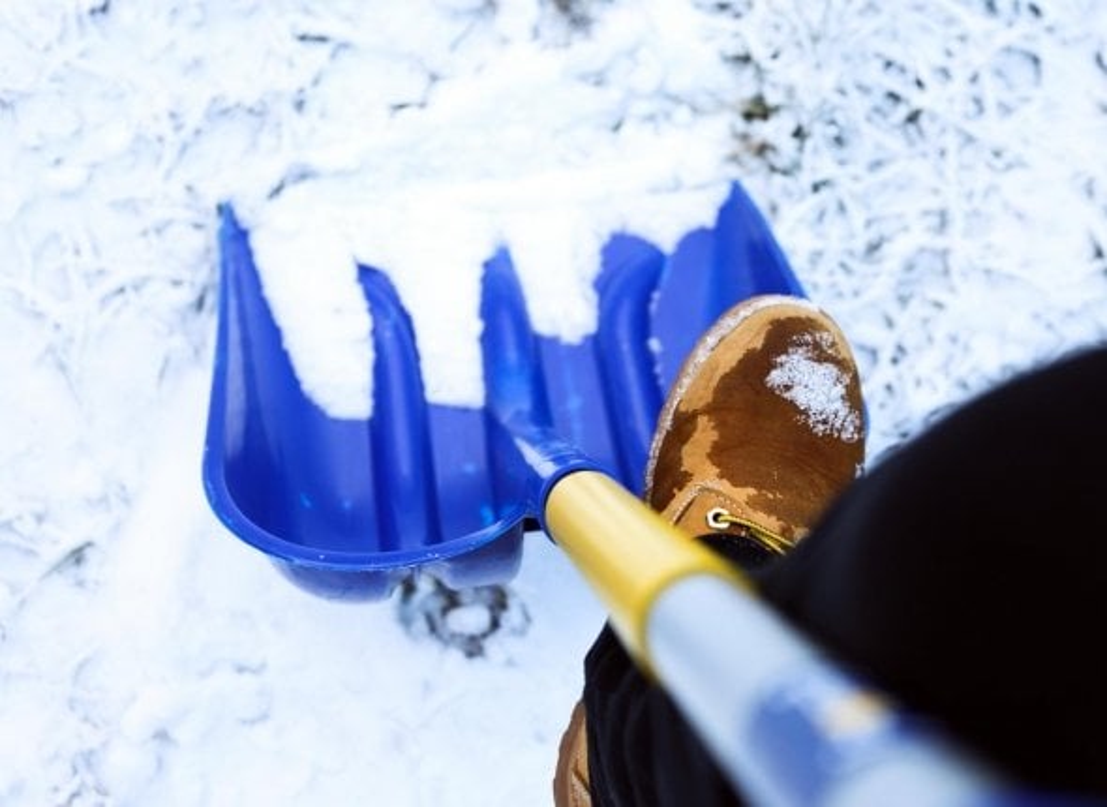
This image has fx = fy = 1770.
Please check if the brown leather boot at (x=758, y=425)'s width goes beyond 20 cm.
No.
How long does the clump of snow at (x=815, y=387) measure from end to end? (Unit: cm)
6.0 cm.
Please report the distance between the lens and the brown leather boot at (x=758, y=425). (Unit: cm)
91.9 cm.
